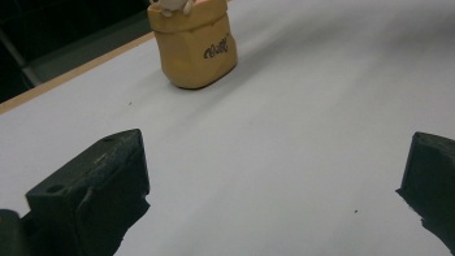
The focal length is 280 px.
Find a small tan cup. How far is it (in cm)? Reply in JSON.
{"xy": [196, 48], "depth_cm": 27.0}
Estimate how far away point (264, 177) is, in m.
0.19
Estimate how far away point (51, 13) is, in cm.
139.1
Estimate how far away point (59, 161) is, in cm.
24.3
